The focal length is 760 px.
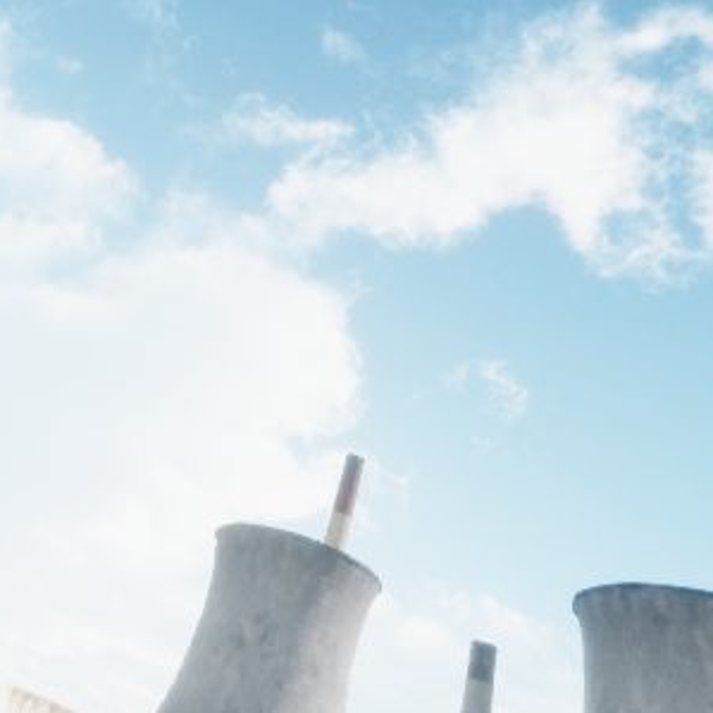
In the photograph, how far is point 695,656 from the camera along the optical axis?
282 ft

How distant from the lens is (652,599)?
293 ft

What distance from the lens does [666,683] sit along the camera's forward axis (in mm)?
85708

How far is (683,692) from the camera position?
84.8 metres

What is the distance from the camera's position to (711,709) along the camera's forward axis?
83.5m

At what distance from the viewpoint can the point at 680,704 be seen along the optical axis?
84350 mm
